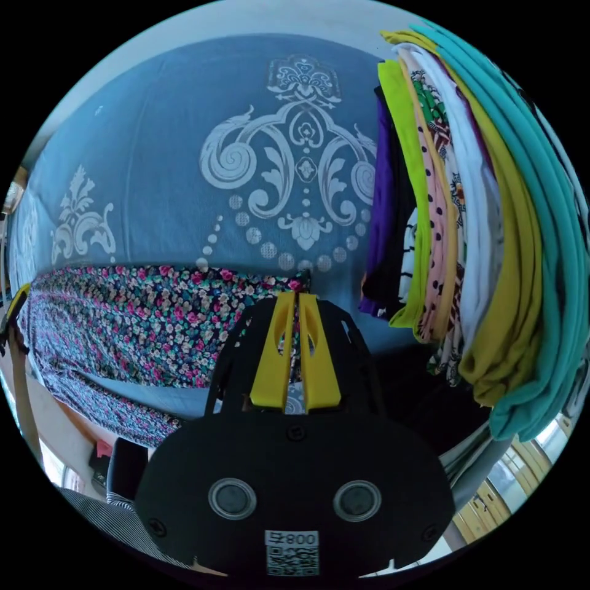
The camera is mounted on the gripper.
Can you estimate how far point (254,210) is from the pants at (153,313)?
a) 21.1 centimeters
b) 107.4 centimeters
c) 62.4 centimeters
d) 36.3 centimeters
-> a
Find the depth of point (344,301).
a) 2.9 centimeters
b) 12.5 centimeters
c) 6.1 centimeters
d) 25.8 centimeters
-> d
Which object has the greater depth, point (254,210) or point (184,357)?
a) point (184,357)
b) point (254,210)
-> a
